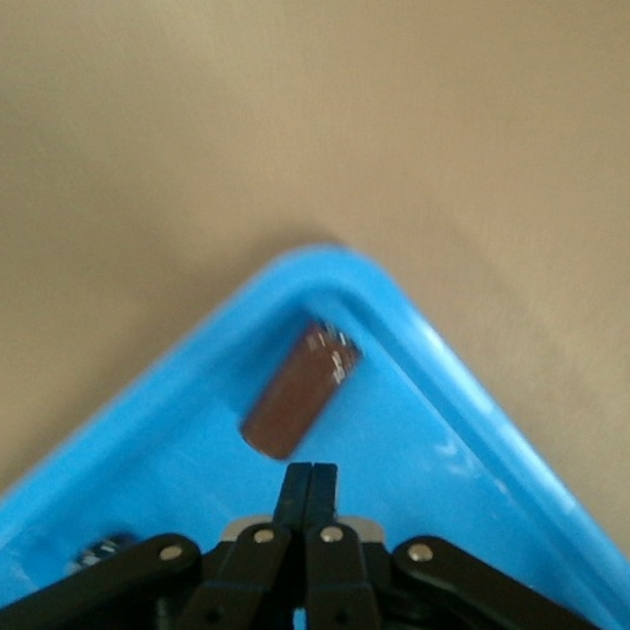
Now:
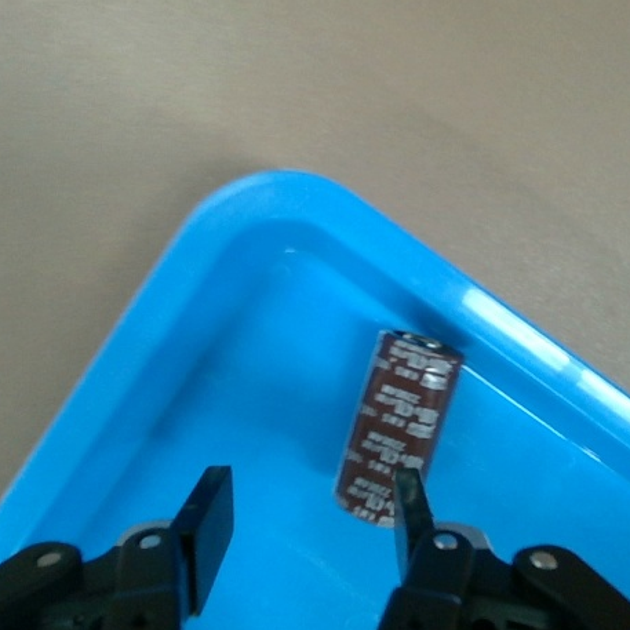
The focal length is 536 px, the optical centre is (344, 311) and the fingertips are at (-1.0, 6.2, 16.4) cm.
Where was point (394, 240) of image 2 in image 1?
[411, 319]
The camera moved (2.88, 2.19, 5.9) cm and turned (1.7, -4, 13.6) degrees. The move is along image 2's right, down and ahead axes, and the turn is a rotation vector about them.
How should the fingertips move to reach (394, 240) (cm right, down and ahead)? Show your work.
Same point in image 1: (411, 319)
Lens distortion: small
Corrected for the turn = (411, 319) rotated by (-1.7, 4, -13.6) degrees = (451, 314)
Parallax in y = 314 - 240 = 74 px
Pixels from centre = 314 - 311 = 3 px
Depth = (focal length * move down - pixels from centre * move ahead) / parallax = (536 * 2.19 - 3 * 5.9) / 74 = (1173.84 - 17.7) / 74 = 1156.14 / 74 = 15.6 cm
Right of the camera = (x - centre x) * depth / focal length = (394 - 344) * 15.6 / 536 = 1.5 cm
Down from the camera = (y - centre y) * depth / focal length = (240 - 311) * 15.6 / 536 = -2.1 cm
From the fingertips = (right, down, depth) - fingertips = (1.5, -2.1, 15.6) - (-1.0, 6.2, 16.4) = (2.5, -8.3, -0.8) cm
Would closing now pinch that exact spot? no
